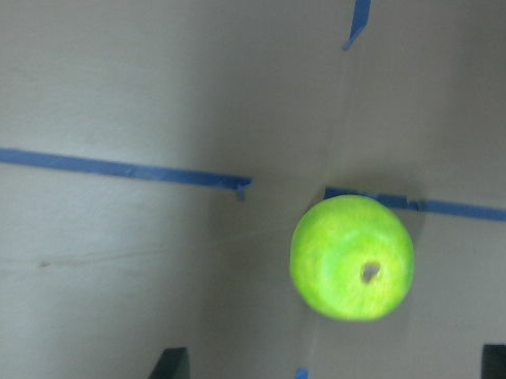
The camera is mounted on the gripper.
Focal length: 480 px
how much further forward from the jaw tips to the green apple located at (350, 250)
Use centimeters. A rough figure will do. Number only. 12
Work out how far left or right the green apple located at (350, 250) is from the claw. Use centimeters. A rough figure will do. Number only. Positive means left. -2
